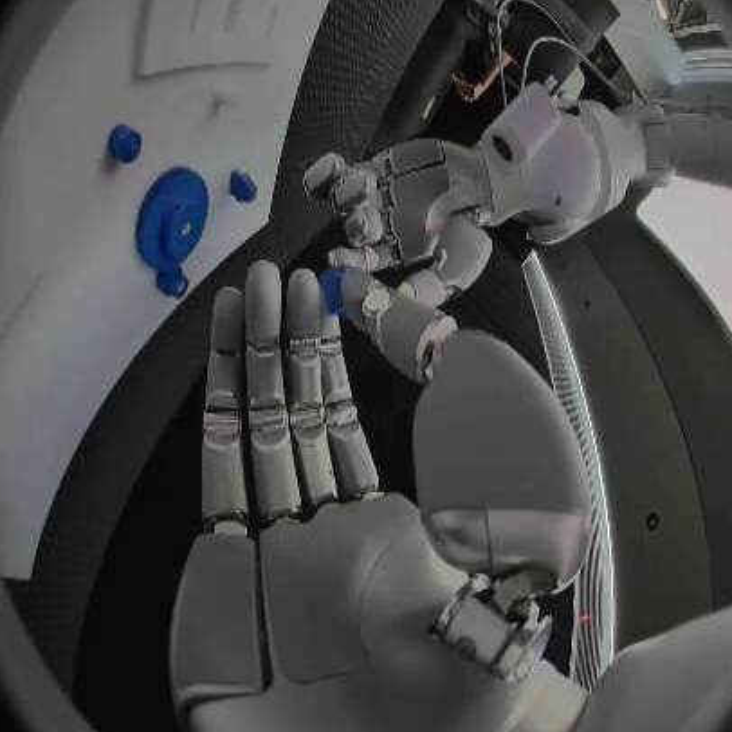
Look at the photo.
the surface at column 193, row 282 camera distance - 19.5cm.
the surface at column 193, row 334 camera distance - 24.5cm.
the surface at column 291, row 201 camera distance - 31.8cm.
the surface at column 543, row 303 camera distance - 202.0cm.
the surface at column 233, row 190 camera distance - 17.2cm.
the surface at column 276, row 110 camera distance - 16.5cm.
